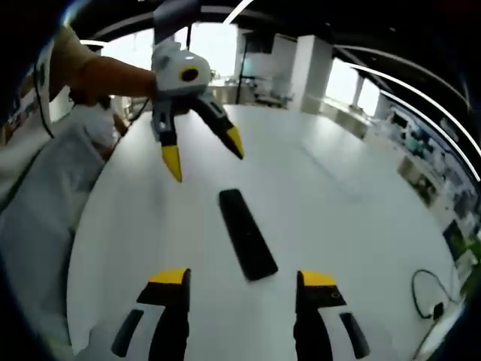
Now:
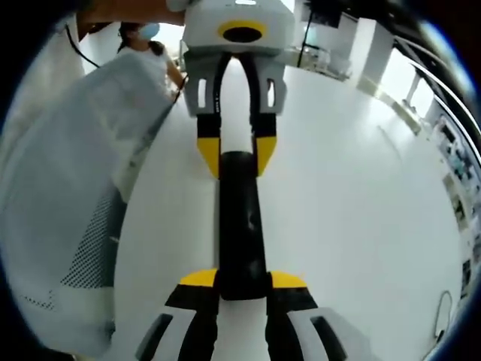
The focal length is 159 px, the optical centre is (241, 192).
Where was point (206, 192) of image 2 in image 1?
[112, 229]
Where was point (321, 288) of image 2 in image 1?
hidden
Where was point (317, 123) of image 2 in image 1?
[208, 160]
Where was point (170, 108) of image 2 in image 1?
[103, 168]
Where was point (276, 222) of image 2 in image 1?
[148, 244]
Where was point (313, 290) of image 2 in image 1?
hidden
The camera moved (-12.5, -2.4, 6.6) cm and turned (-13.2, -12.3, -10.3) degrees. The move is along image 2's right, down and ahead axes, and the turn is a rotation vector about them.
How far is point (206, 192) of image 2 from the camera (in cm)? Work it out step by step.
Match in image 1: (112, 229)
Lens distortion: too large to triangulate
Depth ≈ 16.1 cm
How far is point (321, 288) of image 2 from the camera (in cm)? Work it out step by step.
Match in image 1: hidden, so can't triangulate
Depth ≈ 11.5 cm
